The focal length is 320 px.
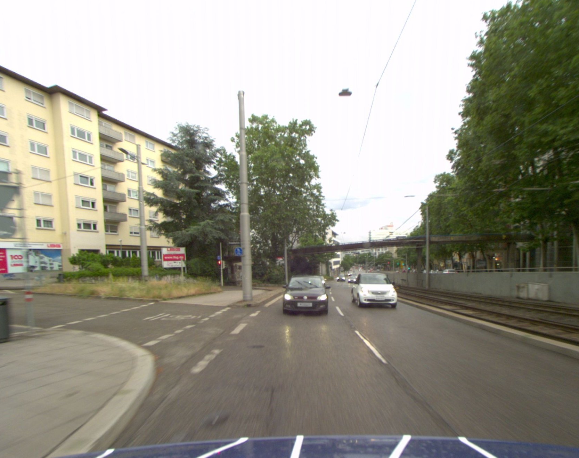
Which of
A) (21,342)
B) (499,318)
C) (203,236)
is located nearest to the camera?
(21,342)

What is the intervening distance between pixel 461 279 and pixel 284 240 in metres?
22.6

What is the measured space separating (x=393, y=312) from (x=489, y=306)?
6.39m

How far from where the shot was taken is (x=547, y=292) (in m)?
15.4

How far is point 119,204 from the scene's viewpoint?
152 ft

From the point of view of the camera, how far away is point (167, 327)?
968cm

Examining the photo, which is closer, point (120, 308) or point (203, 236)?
point (120, 308)

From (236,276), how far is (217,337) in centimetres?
4510

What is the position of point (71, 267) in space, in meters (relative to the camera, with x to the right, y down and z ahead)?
(-25.42, 4.70, 37.74)

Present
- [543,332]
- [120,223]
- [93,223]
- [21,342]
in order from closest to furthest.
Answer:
[21,342]
[543,332]
[93,223]
[120,223]

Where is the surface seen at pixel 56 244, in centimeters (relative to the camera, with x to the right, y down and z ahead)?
(-2695, 201, 3781)

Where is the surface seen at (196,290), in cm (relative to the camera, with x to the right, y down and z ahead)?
(-604, 407, 2054)

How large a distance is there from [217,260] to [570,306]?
34.2m

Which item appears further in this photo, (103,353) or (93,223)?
(93,223)

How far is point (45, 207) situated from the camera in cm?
3728

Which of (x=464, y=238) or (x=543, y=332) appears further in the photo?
(x=464, y=238)

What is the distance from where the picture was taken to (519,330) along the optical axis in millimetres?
9446

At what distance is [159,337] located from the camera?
8192mm

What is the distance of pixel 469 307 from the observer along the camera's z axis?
50.6ft

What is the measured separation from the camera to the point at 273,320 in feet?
34.0

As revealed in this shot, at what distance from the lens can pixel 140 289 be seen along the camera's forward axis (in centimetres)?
1788

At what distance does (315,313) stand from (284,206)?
29.0m

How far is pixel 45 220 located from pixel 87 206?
15.0 feet
